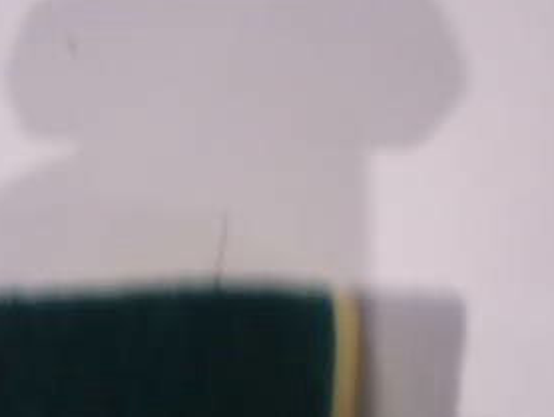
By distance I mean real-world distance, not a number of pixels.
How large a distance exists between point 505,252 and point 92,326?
62mm

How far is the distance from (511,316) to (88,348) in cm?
6.2

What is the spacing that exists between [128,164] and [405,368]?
0.063m

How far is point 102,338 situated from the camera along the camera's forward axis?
5.12 inches

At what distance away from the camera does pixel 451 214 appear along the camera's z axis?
0.465 ft

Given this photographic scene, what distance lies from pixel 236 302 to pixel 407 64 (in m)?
0.051

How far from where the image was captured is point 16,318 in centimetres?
13.3

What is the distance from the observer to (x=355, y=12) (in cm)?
16.0

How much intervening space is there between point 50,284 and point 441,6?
0.082 m

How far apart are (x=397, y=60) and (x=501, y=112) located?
2.0 centimetres

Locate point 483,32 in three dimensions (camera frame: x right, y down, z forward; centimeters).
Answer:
(3.3, -2.8, 15.1)

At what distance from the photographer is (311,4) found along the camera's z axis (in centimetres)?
16.3

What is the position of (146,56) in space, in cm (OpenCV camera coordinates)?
(-2.4, -2.8, 17.1)

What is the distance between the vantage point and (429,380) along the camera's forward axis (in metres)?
0.133

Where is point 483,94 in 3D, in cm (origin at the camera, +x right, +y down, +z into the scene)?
(3.2, -1.8, 14.7)

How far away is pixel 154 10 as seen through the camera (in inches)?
6.88

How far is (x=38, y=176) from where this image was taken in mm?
170

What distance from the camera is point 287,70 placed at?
0.526 feet
